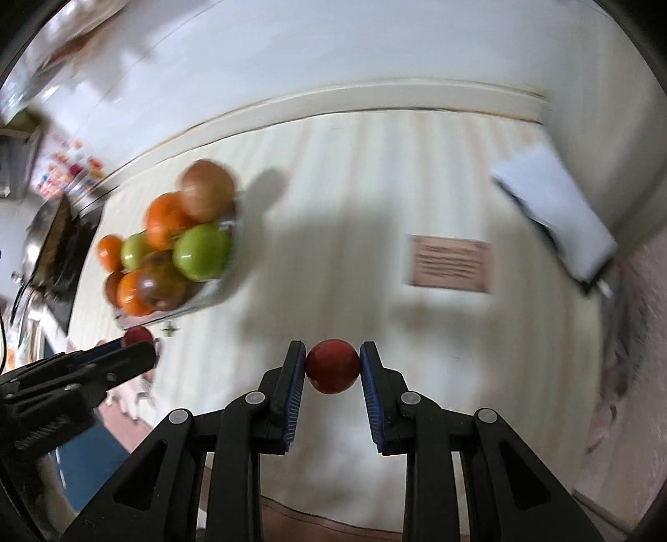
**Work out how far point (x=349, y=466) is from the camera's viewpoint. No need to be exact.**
Roughly 173 mm

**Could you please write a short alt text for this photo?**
A black robotic gripper works over a pale striped tabletop with a pile of fruit on it.

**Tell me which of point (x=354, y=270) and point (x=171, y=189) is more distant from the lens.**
Point (x=171, y=189)

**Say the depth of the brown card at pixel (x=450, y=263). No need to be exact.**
Roughly 205 mm

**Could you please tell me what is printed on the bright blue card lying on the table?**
The card is brown, not blue; its text isn't legible.

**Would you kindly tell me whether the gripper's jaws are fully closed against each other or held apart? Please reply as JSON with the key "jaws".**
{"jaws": "held apart"}

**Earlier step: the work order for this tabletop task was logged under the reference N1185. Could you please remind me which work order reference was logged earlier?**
N1185

